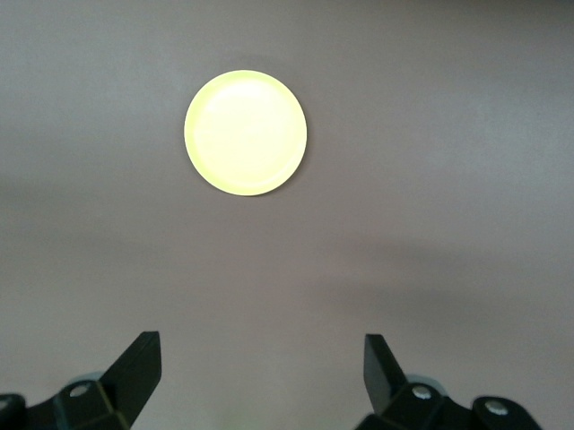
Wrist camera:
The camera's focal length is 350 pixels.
Question: How far do I need to slide sideways to line up with the yellow plate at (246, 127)? (Unit: cm) Answer in a sentence.
Answer: Measured sideways from the fingers, the position of the yellow plate is 5.2cm left.

Question: Along the direction of approach, how far does the yellow plate lie ahead of the tips? (Unit: cm) Answer in a sentence.
Answer: The along-axis distance from the fingertips to the yellow plate works out to 39.1cm.

